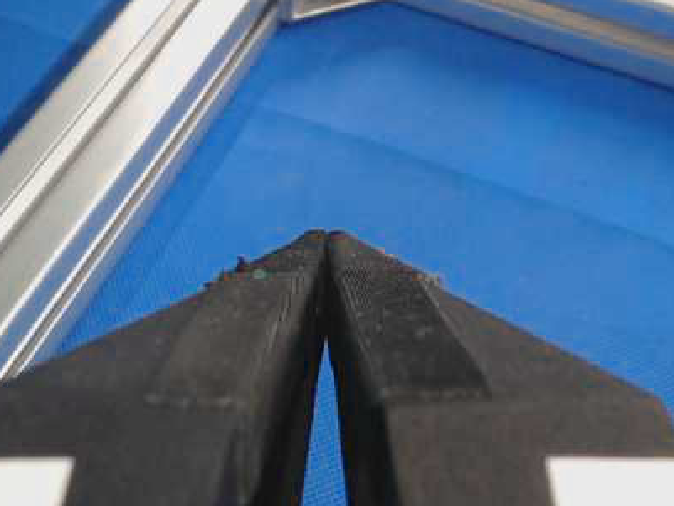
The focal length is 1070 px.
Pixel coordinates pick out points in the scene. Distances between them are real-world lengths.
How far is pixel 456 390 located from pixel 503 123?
238 mm

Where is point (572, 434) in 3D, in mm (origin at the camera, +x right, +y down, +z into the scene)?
(16, 12, 73)

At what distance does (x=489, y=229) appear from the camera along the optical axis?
11.30 inches

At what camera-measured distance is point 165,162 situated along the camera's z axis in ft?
0.919

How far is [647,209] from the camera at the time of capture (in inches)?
11.66

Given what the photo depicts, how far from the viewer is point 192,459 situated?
0.232 feet

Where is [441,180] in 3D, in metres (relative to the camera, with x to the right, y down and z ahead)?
(0.029, -0.020, 0.297)

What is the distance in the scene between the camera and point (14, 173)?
249mm

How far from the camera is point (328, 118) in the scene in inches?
12.16

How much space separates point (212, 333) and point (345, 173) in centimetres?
20.0

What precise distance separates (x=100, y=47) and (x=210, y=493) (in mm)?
229

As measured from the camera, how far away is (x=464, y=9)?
0.332m

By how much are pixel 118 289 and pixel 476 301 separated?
3.53 inches

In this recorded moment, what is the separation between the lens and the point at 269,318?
0.346ft

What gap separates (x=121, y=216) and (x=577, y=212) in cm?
12.2

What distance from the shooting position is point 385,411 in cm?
7.8

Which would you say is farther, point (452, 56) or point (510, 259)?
point (452, 56)

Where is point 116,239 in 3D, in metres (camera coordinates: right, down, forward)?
(-0.055, -0.003, 0.264)

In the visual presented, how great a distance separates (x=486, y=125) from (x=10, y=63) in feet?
0.464

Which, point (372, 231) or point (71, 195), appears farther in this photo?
point (372, 231)

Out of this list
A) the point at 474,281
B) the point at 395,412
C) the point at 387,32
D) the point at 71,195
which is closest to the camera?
the point at 395,412

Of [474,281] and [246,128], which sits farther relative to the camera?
[246,128]

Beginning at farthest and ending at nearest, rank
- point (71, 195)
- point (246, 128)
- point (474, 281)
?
1. point (246, 128)
2. point (474, 281)
3. point (71, 195)
